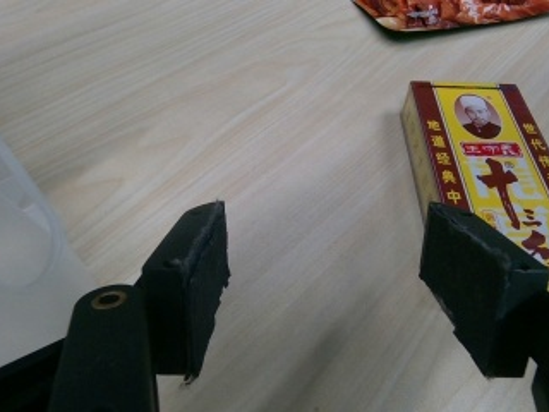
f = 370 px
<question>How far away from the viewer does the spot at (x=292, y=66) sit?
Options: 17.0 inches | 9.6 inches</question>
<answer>9.6 inches</answer>
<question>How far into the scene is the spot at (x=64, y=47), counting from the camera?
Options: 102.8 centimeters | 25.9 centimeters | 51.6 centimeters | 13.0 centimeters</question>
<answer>25.9 centimeters</answer>
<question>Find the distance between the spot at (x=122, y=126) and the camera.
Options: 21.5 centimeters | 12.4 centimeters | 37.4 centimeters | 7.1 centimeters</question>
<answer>21.5 centimeters</answer>
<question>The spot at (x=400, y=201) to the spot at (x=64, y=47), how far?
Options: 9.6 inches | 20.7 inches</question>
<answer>9.6 inches</answer>
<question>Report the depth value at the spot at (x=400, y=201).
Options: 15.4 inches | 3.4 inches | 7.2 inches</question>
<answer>7.2 inches</answer>
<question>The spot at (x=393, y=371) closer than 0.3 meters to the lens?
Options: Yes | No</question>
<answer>Yes</answer>
